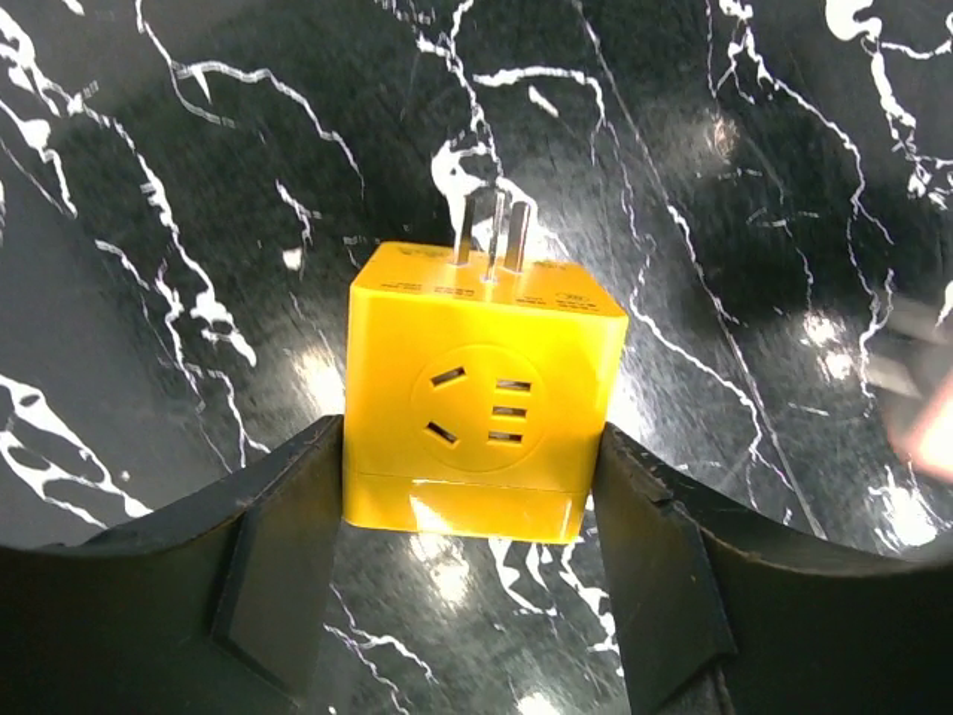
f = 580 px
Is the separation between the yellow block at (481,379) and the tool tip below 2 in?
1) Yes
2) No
1
